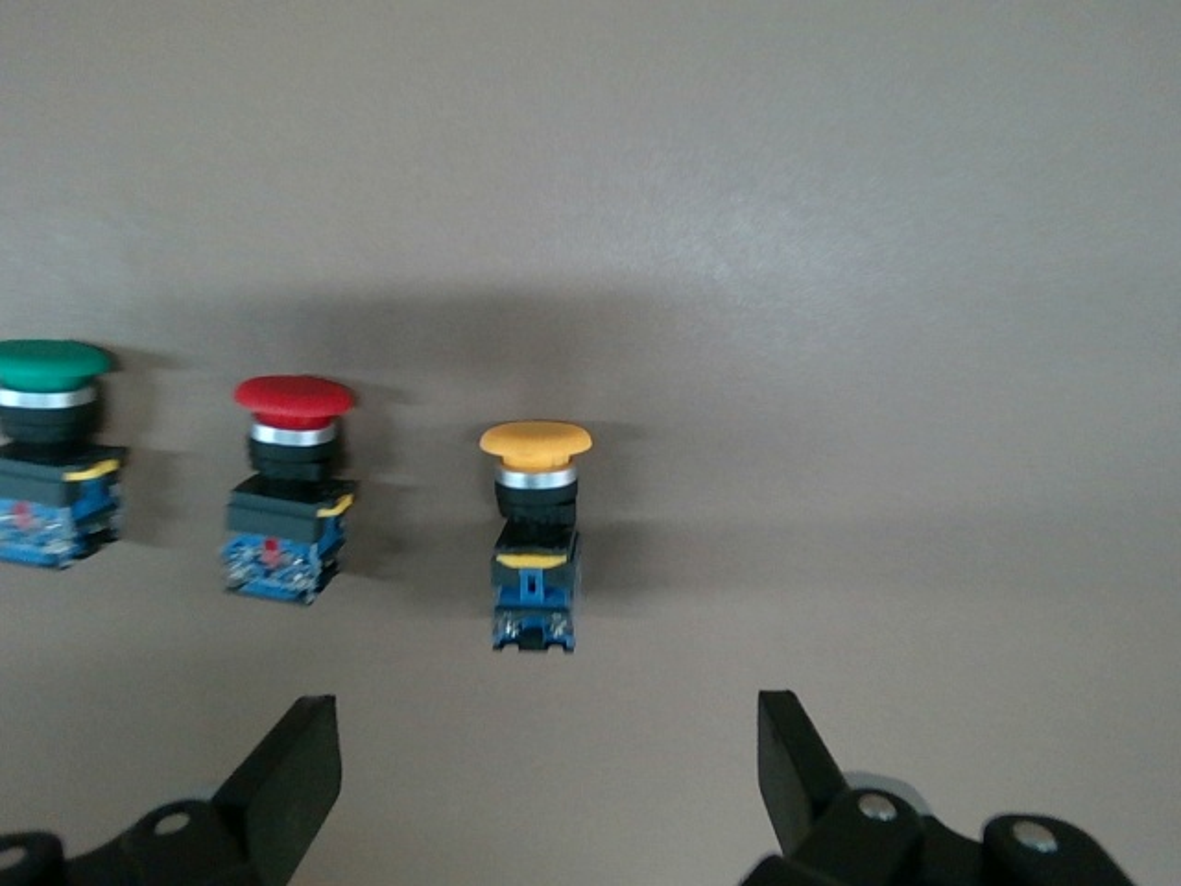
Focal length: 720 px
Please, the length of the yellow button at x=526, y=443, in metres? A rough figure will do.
Roughly 0.04 m.

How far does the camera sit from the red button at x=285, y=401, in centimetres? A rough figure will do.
The camera is 24 cm from the red button at x=285, y=401.

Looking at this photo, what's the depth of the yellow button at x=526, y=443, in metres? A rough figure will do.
I'd estimate 0.25 m.

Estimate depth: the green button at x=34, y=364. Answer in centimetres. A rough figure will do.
Maybe 24 cm.

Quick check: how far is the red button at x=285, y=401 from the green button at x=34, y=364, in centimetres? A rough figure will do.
My estimate is 9 cm.

